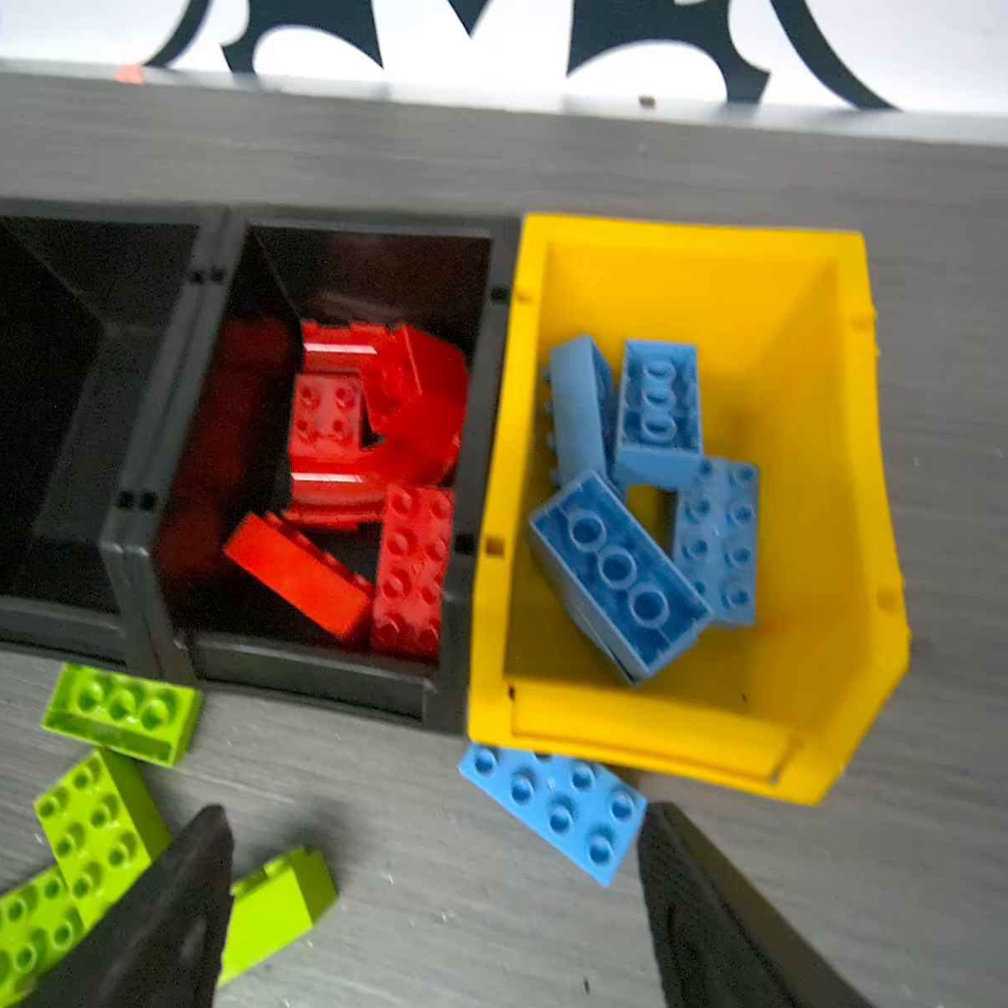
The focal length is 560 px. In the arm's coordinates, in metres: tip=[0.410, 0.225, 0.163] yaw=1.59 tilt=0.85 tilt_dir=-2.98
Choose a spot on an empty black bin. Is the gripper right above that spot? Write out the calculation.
Empty black bin: at (18, 620)
Where the gripper would land: (490, 780)
Gap right in the picture ≈ -0.188 m
Gap up in the picture ≈ 0.057 m
Picture right, in the arm's axes = (cos(yaw), sin(yaw)) = (cos(1.59), sin(1.59)) = (-0.019, 1.000)
Picture up, in the arm's axes = (-sin(yaw), cos(yaw)) = (-1.000, -0.019)
Move = gap right × picture right + gap up × picture up = -0.188 × (-0.019, 1.000) + 0.057 × (-1.000, -0.019) = (-0.053, -0.189) m
Goal = tip + move = (0.410, 0.225) + (-0.053, -0.189) = (0.357, 0.036) m
Length of the move = √((-0.053)² + (-0.189)²) = 0.196 m
Lined up (within 0.02 m)? 0.196 ≥ 0.02, so no
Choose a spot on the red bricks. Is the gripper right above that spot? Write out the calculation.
Red bricks: at (411, 568)
Where the gripper would land: (490, 780)
Gap right in the picture ≈ -0.029 m
Gap up in the picture ≈ 0.074 m
Picture right, in the arm's axes = (cos(yaw), sin(yaw)) = (cos(1.59), sin(1.59)) = (-0.019, 1.000)
Picture up, in the arm's axes = (-sin(yaw), cos(yaw)) = (-1.000, -0.019)
Move = gap right × picture right + gap up × picture up = -0.029 × (-0.019, 1.000) + 0.074 × (-1.000, -0.019) = (-0.073, -0.030) m
Goal = tip + move = (0.410, 0.225) + (-0.073, -0.030) = (0.337, 0.195) m
Length of the move = √((-0.073)² + (-0.030)²) = 0.079 m
Lined up (within 0.02 m)? 0.079 ≥ 0.02, so no
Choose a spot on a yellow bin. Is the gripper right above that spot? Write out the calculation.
Yellow bin: at (829, 488)
Where the gripper would land: (490, 780)
Gap right in the picture ≈ 0.118 m
Gap up in the picture ≈ 0.085 m
Picture right, in the arm's axes = (cos(yaw), sin(yaw)) = (cos(1.59), sin(1.59)) = (-0.019, 1.000)
Picture up, in the arm's axes = (-sin(yaw), cos(yaw)) = (-1.000, -0.019)
Move = gap right × picture right + gap up × picture up = 0.118 × (-0.019, 1.000) + 0.085 × (-1.000, -0.019) = (-0.087, 0.116) m
Goal = tip + move = (0.410, 0.225) + (-0.087, 0.116) = (0.323, 0.341) m
Length of the move = √((-0.087)² + 0.116²) = 0.145 m
Lined up (within 0.02 m)? 0.145 ≥ 0.02, so no
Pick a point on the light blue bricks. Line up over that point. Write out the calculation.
Light blue bricks: at (621, 576)
Where the gripper would land: (490, 780)
Gap right in the picture ≈ 0.051 m
Gap up in the picture ≈ 0.065 m
Picture right, in the arm's axes = (cos(yaw), sin(yaw)) = (cos(1.59), sin(1.59)) = (-0.019, 1.000)
Picture up, in the arm's axes = (-sin(yaw), cos(yaw)) = (-1.000, -0.019)
Move = gap right × picture right + gap up × picture up = 0.051 × (-0.019, 1.000) + 0.065 × (-1.000, -0.019) = (-0.066, 0.050) m
Goal = tip + move = (0.410, 0.225) + (-0.066, 0.050) = (0.344, 0.275) m
Length of the move = √((-0.066)² + 0.050²) = 0.083 m
Lined up before moving (within 0.02 m)? 0.083 ≥ 0.02, so no
